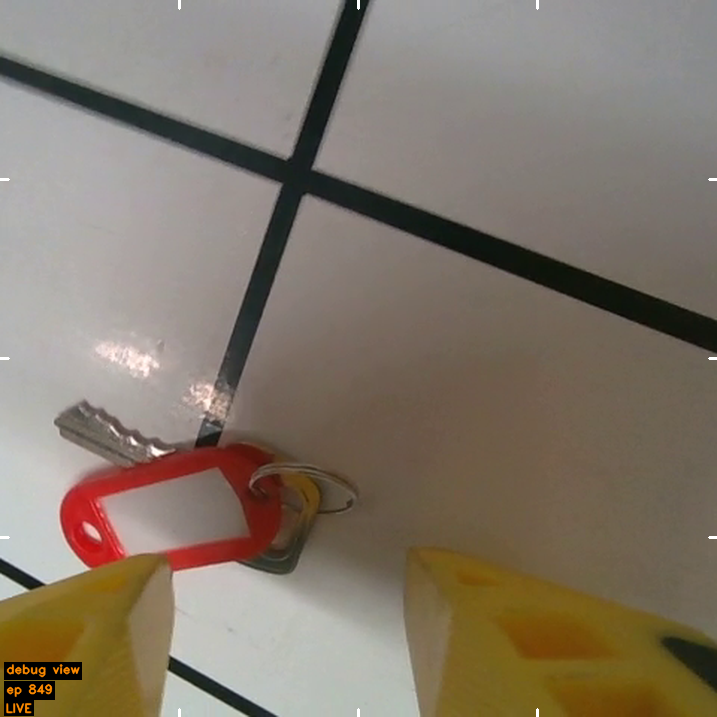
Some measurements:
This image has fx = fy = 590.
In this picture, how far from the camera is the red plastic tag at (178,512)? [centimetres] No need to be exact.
About 11 cm.

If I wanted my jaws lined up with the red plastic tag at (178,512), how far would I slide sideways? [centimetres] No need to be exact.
Left: 2 cm.

